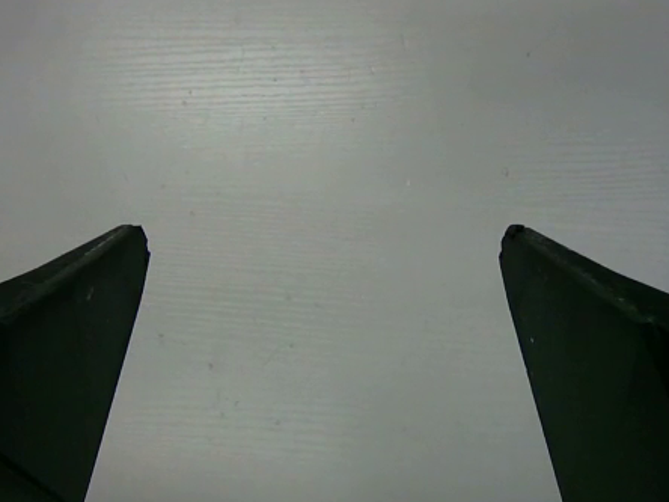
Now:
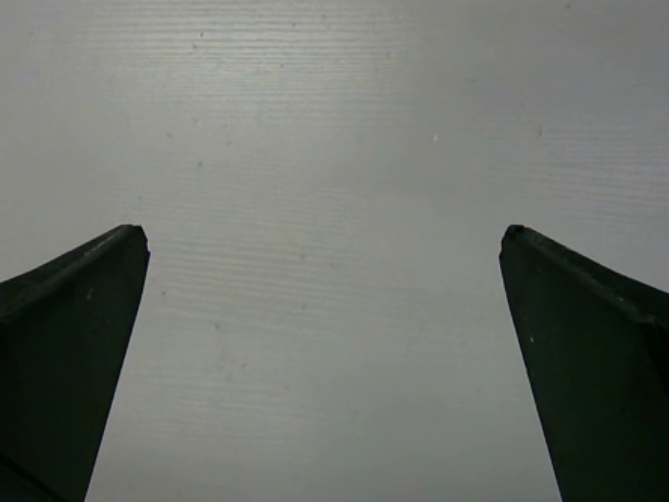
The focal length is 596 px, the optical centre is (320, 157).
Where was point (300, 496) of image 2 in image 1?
out of view
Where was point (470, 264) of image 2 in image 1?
[447, 299]
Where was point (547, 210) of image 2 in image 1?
hidden
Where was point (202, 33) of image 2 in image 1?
[191, 89]
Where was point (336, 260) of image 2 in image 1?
[321, 298]
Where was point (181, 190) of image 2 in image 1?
[175, 237]
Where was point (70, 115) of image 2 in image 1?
[70, 168]
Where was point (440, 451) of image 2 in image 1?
[425, 481]
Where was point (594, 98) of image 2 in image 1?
[558, 138]
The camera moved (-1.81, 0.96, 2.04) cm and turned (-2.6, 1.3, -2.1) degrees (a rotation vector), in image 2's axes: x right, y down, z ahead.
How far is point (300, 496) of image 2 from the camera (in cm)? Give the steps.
Match in image 1: out of view, so can't triangulate
Estimated depth ~ 30.1 cm
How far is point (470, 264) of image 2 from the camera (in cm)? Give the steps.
Match in image 1: (447, 299)
Lens distortion: small
Corrected for the turn = (447, 299) rotated by (2.6, -1.3, 2.1) degrees = (427, 274)
Disparity in x = 427 - 470 = -43 px
Pixels from centre = 427 - 320 = 107 px
Depth = (focal length * move right - pixels from centre * move ahead) / disparity = (596 * (-1.81) - 107 * 2.04) / (-43) = (-1078.76 - 218.28) / (-43) = -1297.04 / (-43) = 30.2 cm
